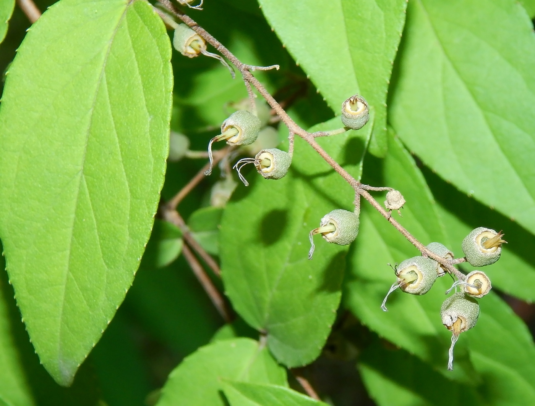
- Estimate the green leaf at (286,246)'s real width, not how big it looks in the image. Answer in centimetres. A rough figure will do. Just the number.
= 2
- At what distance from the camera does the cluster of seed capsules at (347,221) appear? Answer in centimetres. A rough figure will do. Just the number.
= 11
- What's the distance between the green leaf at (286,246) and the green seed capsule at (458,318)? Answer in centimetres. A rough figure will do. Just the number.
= 3
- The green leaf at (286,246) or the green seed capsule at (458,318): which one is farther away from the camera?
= green leaf
